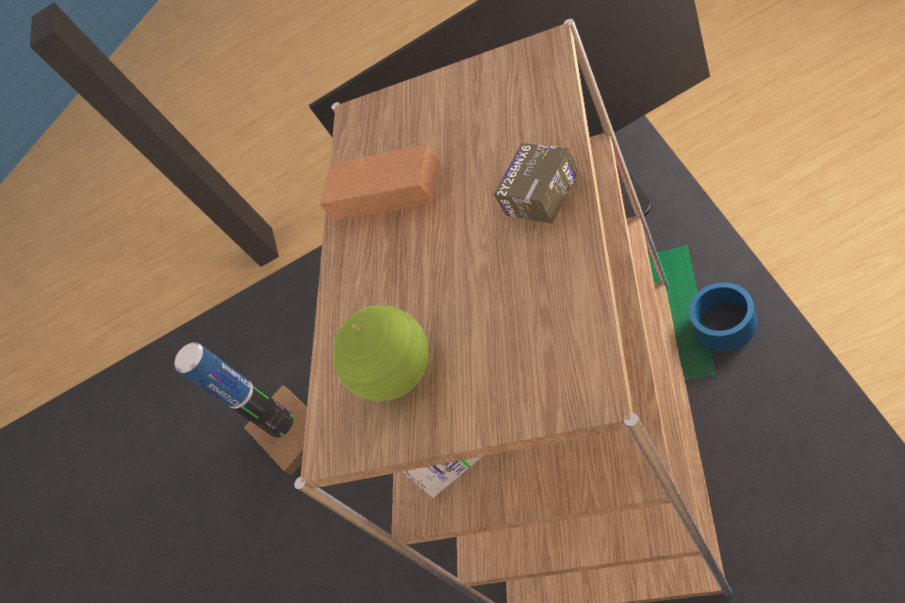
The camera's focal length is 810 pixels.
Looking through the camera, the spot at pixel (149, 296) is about 9ft away.
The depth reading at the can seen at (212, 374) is 4ft.
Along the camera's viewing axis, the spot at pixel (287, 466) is 5ft out.
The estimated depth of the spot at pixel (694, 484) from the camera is 4ft.
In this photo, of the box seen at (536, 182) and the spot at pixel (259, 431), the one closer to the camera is the box seen at (536, 182).
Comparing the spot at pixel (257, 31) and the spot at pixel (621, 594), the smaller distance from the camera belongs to the spot at pixel (621, 594).
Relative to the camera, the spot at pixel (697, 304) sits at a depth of 4ft.
